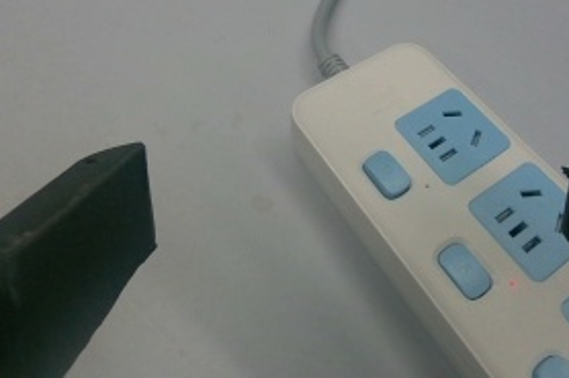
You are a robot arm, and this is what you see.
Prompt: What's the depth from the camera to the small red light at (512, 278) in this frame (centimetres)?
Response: 14.5 centimetres

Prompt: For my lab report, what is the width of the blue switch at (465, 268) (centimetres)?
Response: 1.1 centimetres

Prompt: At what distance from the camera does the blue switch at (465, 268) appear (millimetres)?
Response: 147 millimetres

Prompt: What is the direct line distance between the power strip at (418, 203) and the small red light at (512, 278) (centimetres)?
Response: 3.9 centimetres

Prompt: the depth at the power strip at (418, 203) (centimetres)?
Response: 15.9 centimetres

